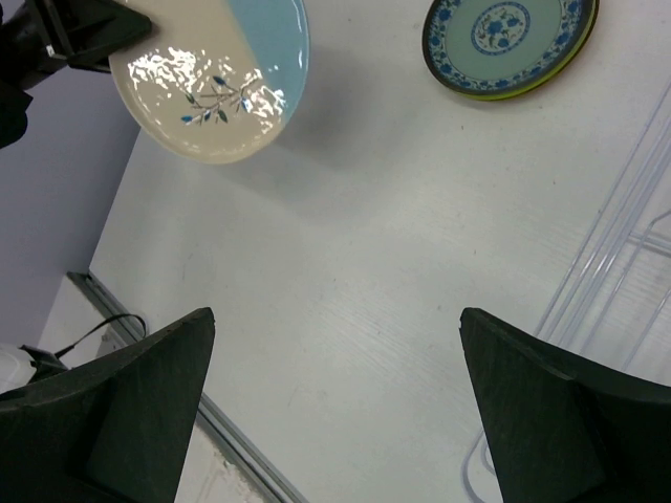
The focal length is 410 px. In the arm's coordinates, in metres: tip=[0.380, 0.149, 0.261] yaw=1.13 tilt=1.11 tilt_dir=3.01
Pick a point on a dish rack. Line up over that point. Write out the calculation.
Dish rack: pixel (606, 314)
Going straight down, the gripper lands at: (496, 323)
Gap right in the picture ≈ 0.087 m
Gap up in the picture ≈ 0.005 m
Picture right, in the arm's axes = (cos(yaw), sin(yaw)) = (cos(1.13), sin(1.13)) = (0.427, 0.904)
Picture up, in the arm's axes = (-sin(yaw), cos(yaw)) = (-0.904, 0.427)
Move = gap right · picture right + gap up · picture up = 0.087 · (0.427, 0.904) + 0.005 · (-0.904, 0.427) = (0.033, 0.081) m
New position = tip + move = (0.380, 0.149) + (0.033, 0.081) = (0.413, 0.230) m
Distance to move = √(0.033² + 0.081²) = 0.087 m
Lined up before the move (within 0.02 m)? 0.087 ≥ 0.02, so no
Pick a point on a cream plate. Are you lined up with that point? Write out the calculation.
Cream plate: pixel (213, 84)
Going straight down, the gripper lands at: (496, 323)
Gap right in the picture ≈ -0.203 m
Gap up in the picture ≈ 0.225 m
Picture right, in the arm's axes = (cos(yaw), sin(yaw)) = (cos(1.13), sin(1.13)) = (0.427, 0.904)
Picture up, in the arm's axes = (-sin(yaw), cos(yaw)) = (-0.904, 0.427)
Move = gap right · picture right + gap up · picture up = -0.203 · (0.427, 0.904) + 0.225 · (-0.904, 0.427) = (-0.290, -0.087) m
New position = tip + move = (0.380, 0.149) + (-0.290, -0.087) = (0.090, 0.062) m
Distance to move = √((-0.290)² + (-0.087)²) = 0.303 m
Lined up (within 0.02 m)? 0.303 ≥ 0.02, so no
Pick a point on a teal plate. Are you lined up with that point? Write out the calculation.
Teal plate: pixel (490, 49)
Going straight down, the gripper lands at: (496, 323)
Gap right in the picture ≈ 0.019 m
Gap up in the picture ≈ 0.261 m
Picture right, in the arm's axes = (cos(yaw), sin(yaw)) = (cos(1.13), sin(1.13)) = (0.427, 0.904)
Picture up, in the arm's axes = (-sin(yaw), cos(yaw)) = (-0.904, 0.427)
Move = gap right · picture right + gap up · picture up = 0.019 · (0.427, 0.904) + 0.261 · (-0.904, 0.427) = (-0.228, 0.129) m
New position = tip + move = (0.380, 0.149) + (-0.228, 0.129) = (0.152, 0.278) m
Distance to move = √((-0.228)² + 0.129²) = 0.262 m
Lined up (within 0.02 m)? 0.262 ≥ 0.02, so no
